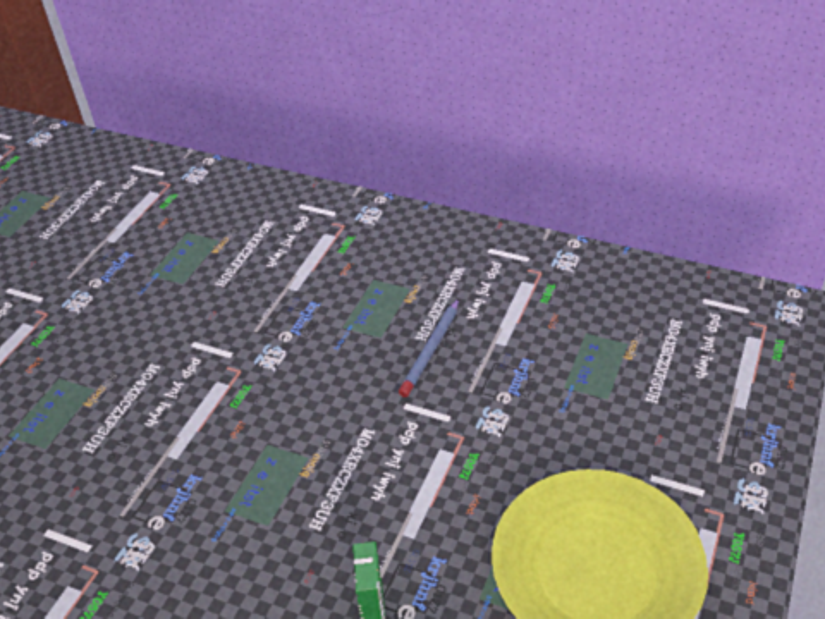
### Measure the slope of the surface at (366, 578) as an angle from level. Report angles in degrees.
1 deg.

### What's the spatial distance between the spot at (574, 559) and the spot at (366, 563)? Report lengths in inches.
6.8 inches.

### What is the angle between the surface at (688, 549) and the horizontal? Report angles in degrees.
29 deg.

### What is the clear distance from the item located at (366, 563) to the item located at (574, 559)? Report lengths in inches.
3.3 inches.

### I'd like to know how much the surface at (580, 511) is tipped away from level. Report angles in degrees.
25 deg.

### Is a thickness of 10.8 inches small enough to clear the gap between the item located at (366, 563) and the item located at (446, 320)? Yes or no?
No.

